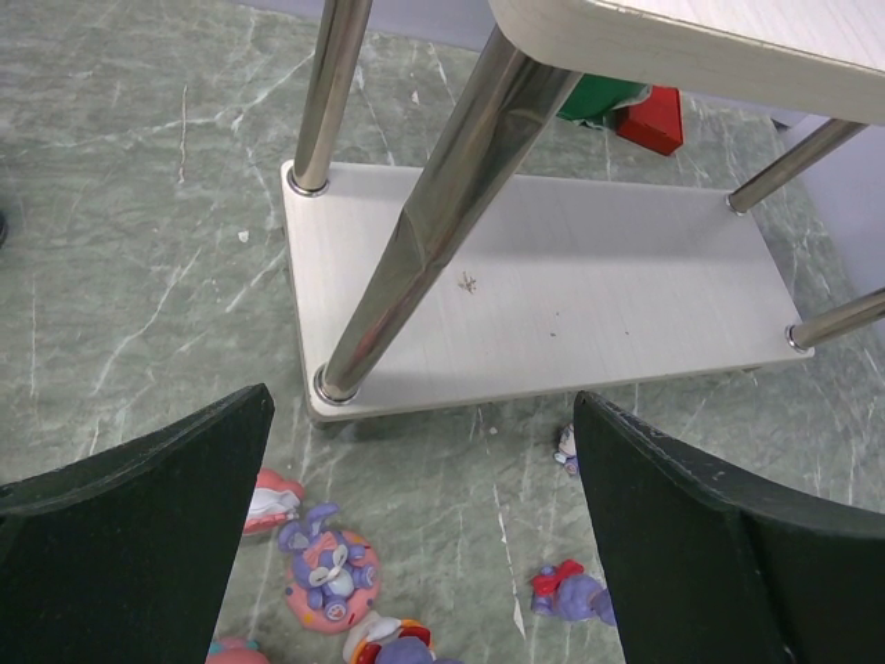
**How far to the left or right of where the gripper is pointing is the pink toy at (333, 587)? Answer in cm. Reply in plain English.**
Relative to the jaws, the side-to-side position of the pink toy at (333, 587) is 6.1 centimetres to the left.

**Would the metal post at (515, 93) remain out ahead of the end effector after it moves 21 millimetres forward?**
yes

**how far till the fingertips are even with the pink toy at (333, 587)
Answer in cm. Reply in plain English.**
Depth-wise, along the approach, the pink toy at (333, 587) lies in front of the fingers by 1.0 centimetres.

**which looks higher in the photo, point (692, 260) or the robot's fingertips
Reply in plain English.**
In the photo, point (692, 260) appears higher than the robot's fingertips.

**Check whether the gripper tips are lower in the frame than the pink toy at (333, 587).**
No.

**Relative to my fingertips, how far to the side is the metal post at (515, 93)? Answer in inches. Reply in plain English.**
Seen from the wrist camera, the metal post at (515, 93) is offset from the fingertips by 0.9 inches to the right.

